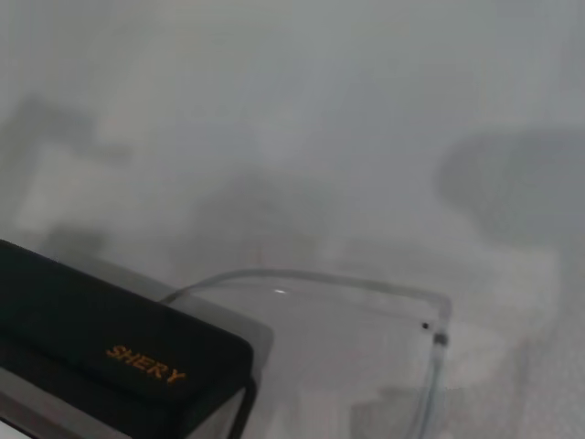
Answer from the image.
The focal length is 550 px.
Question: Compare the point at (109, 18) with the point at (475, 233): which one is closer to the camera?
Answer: The point at (475, 233)

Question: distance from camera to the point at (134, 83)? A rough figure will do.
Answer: 32 cm

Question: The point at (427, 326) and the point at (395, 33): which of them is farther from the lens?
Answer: The point at (395, 33)

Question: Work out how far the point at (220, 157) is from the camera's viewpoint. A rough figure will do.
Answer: 29 cm

